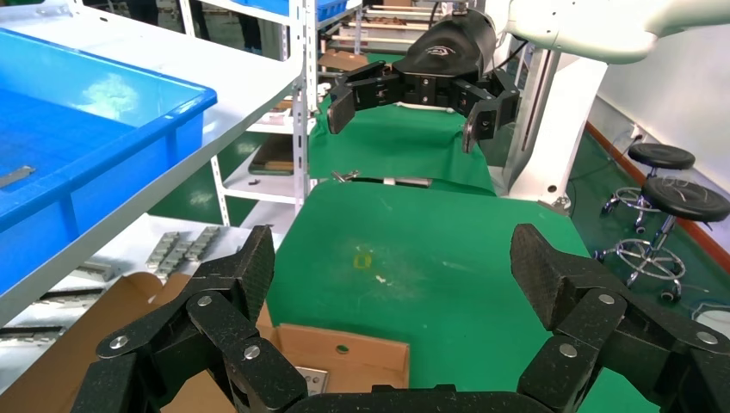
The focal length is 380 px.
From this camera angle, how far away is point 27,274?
0.245 m

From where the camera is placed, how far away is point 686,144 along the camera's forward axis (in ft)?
7.636

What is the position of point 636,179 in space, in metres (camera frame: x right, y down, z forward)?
(2.030, -0.238, 2.784)

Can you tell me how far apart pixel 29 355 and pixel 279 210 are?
1.473 m

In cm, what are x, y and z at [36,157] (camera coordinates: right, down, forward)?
(-31.9, -5.2, 36.0)

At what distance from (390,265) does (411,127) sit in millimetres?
801

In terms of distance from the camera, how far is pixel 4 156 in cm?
35.5

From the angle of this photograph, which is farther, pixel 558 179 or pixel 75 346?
pixel 558 179

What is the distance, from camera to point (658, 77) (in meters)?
2.685

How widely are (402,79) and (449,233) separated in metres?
0.490

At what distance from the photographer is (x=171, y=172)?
0.374 m

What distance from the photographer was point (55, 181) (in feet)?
0.814

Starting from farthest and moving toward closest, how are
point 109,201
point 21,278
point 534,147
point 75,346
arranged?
point 534,147, point 75,346, point 109,201, point 21,278

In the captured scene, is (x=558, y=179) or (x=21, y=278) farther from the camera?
(x=558, y=179)

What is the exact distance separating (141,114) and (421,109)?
1.144 metres

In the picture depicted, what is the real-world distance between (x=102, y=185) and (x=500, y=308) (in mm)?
562

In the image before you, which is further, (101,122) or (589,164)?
(589,164)

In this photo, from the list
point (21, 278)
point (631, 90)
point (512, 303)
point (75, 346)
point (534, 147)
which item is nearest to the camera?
point (21, 278)

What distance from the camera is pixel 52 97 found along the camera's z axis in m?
0.447

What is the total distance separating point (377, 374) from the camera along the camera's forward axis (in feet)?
1.646

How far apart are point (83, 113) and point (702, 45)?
322.1 cm

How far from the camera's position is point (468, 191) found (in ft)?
4.560

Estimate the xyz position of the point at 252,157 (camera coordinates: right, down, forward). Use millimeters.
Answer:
(-620, -297, 2051)
